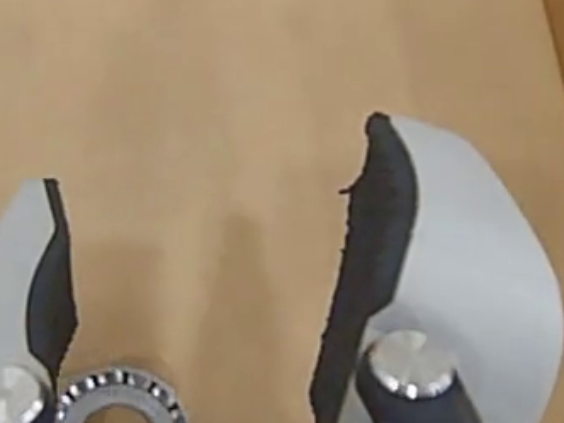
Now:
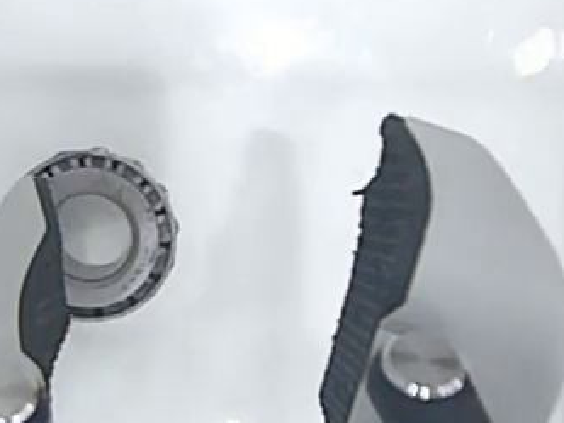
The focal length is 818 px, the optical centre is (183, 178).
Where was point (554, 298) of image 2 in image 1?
moved
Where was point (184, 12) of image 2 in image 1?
out of view
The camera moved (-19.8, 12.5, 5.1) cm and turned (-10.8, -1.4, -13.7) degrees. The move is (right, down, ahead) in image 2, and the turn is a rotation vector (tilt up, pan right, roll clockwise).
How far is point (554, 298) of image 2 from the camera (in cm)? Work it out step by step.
Match in image 1: it moved, so can't triangulate
Depth: about 9.1 cm
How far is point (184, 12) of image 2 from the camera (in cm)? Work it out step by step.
Match in image 1: out of view, so can't triangulate
Depth: about 18.6 cm
